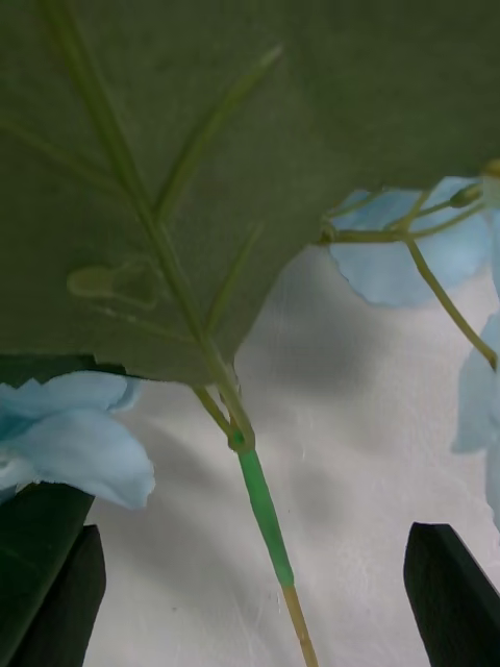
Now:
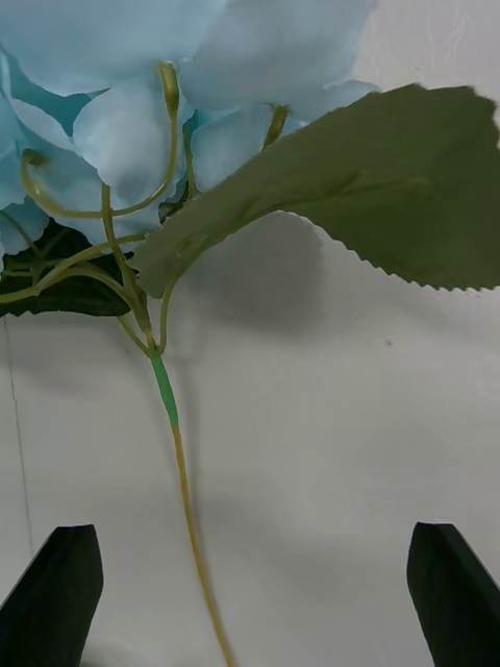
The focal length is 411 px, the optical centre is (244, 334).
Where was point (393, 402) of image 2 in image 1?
[163, 649]
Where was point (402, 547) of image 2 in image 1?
out of view
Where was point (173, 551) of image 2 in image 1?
out of view
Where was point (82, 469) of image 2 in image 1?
out of view
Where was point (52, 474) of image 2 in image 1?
out of view
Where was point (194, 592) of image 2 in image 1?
out of view
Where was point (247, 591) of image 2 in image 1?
out of view
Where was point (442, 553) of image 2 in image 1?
on the gripper
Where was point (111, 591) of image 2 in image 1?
out of view
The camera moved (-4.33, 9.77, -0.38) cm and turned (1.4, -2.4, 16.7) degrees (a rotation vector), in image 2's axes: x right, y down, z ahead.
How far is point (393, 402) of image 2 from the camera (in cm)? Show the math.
In image 1: (163, 649)
Lens distortion: too large to triangulate
Estimated depth ≈ 15.1 cm
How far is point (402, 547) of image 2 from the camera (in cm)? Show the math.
In image 1: out of view, so can't triangulate
Estimated depth ≈ 16.4 cm
